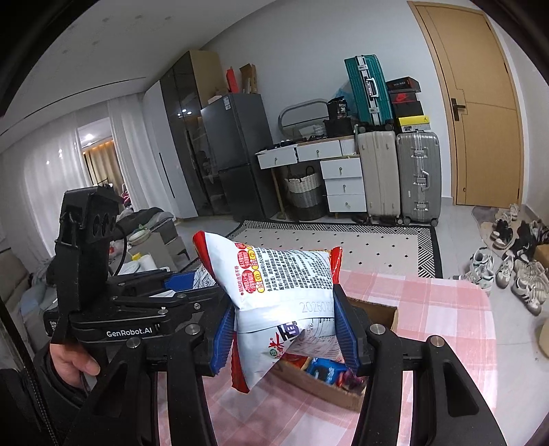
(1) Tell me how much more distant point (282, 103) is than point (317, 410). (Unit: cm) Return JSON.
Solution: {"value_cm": 199.5}
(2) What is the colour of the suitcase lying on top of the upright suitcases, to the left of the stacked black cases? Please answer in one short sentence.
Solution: The suitcase is teal green.
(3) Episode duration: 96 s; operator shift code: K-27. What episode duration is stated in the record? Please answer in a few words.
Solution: 96 seconds
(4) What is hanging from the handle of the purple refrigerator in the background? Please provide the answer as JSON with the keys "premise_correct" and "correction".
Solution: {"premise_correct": false, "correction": "The refrigerator in the background is dark grey or black, not purple."}
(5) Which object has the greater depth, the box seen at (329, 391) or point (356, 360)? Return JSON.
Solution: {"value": "box seen at (329, 391)"}
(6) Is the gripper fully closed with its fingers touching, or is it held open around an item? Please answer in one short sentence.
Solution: The gripper is held open around a packaged item.
